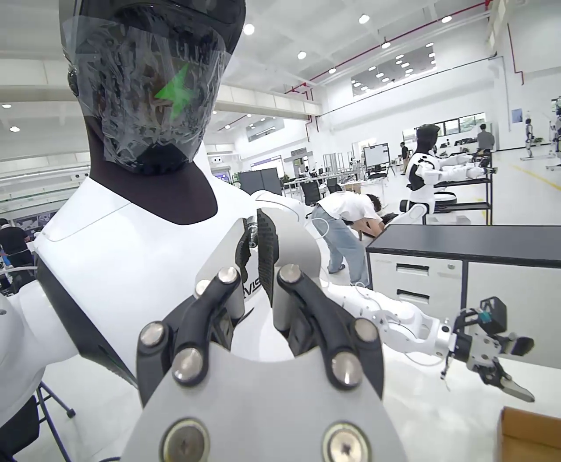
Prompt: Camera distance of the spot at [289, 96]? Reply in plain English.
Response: Measured from the camera, the spot at [289, 96] is 6.29m away.

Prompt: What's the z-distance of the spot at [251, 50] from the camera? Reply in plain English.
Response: From where the picture was taken, the spot at [251, 50] is about 4.29m away.

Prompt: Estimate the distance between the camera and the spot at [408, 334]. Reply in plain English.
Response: In this image, the depth of the spot at [408, 334] is roughly 0.43m.

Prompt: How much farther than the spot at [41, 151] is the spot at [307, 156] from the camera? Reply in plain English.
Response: Compared with the spot at [41, 151], the spot at [307, 156] is farther from the lens by 2.76m.

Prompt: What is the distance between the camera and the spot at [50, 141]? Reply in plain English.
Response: The camera sees the spot at [50, 141] at a depth of 3.96m.

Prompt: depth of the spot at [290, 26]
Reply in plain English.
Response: From where the picture was taken, the spot at [290, 26] is about 3.79m away.

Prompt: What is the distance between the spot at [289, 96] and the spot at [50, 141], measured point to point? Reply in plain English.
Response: The distance separating the spot at [289, 96] and the spot at [50, 141] is roughly 5.91m.

